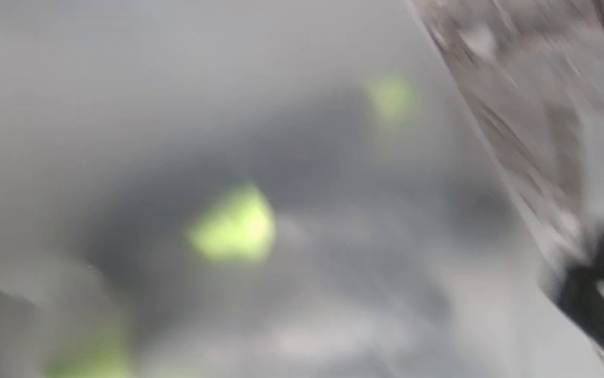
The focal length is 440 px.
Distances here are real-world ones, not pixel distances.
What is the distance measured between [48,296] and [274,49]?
0.147 m

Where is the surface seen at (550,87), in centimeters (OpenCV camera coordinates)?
(13.8, -5.3, 28.2)

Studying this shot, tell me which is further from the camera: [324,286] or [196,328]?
[324,286]

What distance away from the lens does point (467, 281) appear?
0.779 feet

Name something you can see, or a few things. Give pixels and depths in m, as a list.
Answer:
- eggplant (140,246): 0.181 m
- bag (92,47): 0.188 m

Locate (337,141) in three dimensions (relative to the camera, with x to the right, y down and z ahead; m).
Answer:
(0.016, -0.021, 0.225)

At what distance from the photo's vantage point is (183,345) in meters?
0.180

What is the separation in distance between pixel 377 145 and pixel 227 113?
0.253 feet

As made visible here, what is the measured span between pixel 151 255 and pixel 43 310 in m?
0.047

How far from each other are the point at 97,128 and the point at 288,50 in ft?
0.323

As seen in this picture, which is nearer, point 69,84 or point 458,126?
point 69,84

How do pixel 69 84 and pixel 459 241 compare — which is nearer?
pixel 69 84

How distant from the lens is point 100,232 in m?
0.176

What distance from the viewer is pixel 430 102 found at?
0.249 m

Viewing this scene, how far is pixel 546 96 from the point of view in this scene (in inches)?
11.02

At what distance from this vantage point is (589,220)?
10.81 inches

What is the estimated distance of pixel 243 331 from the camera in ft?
0.626

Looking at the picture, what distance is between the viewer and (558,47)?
0.951ft
